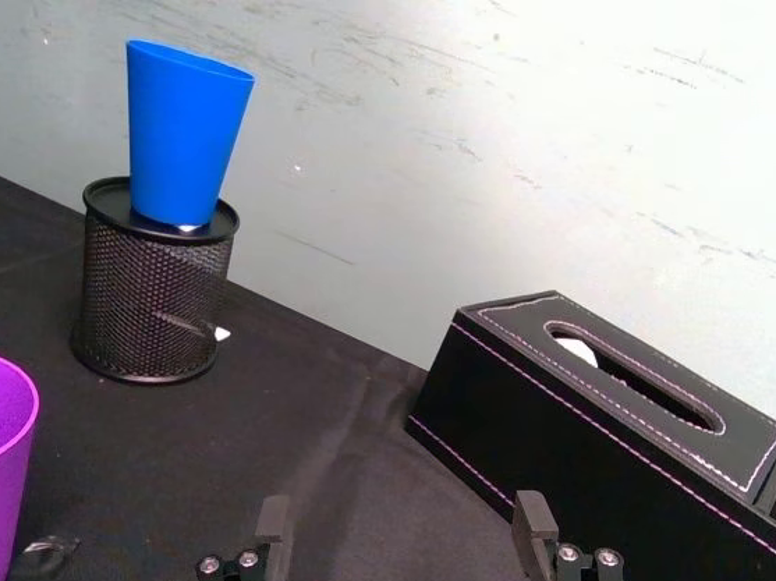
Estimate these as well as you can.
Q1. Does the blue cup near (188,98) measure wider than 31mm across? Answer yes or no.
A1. Yes

